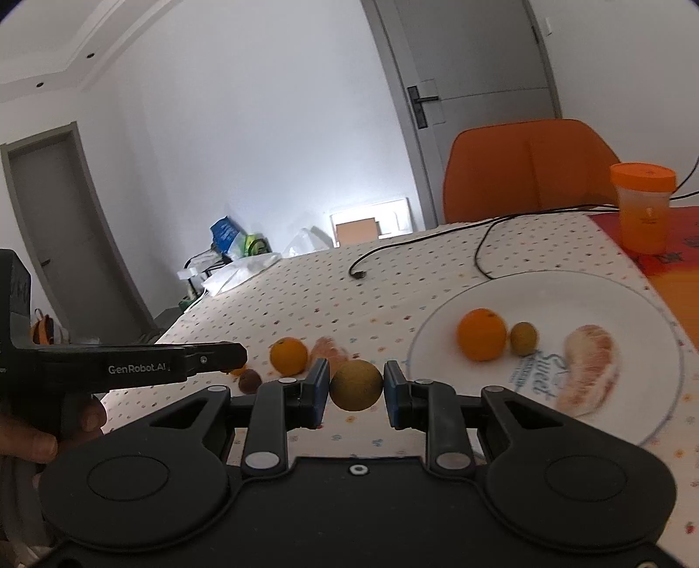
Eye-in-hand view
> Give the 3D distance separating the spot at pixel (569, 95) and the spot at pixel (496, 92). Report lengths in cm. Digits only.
39.1
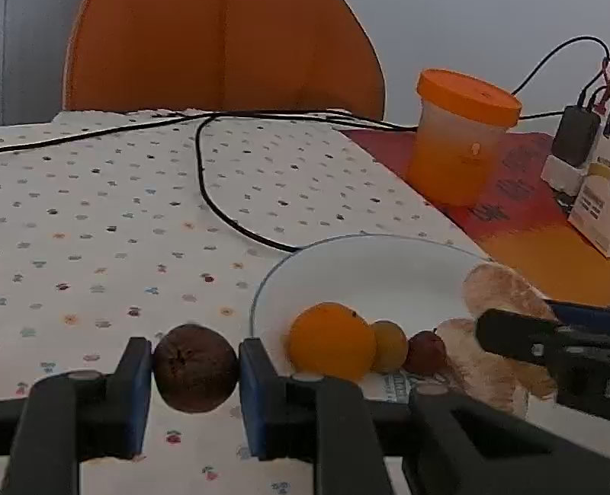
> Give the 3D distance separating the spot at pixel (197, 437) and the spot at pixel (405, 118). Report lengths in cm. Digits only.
104.5
